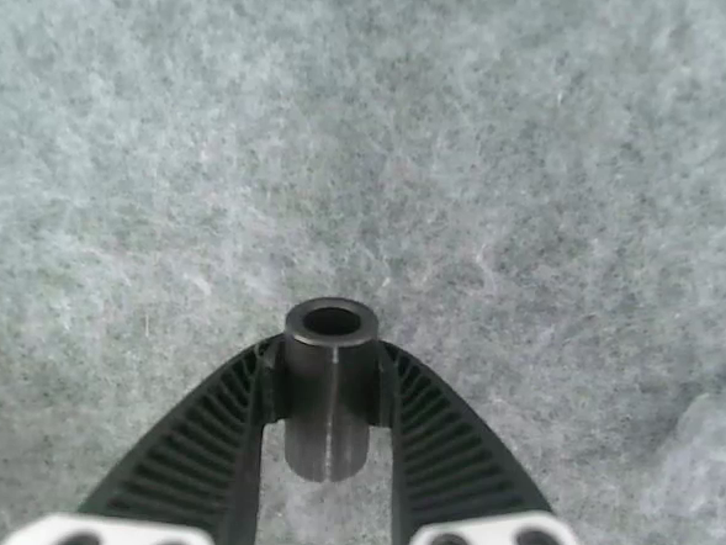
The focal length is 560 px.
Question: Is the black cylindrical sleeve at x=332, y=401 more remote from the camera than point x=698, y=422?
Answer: no

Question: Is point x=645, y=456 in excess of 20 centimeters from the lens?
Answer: no

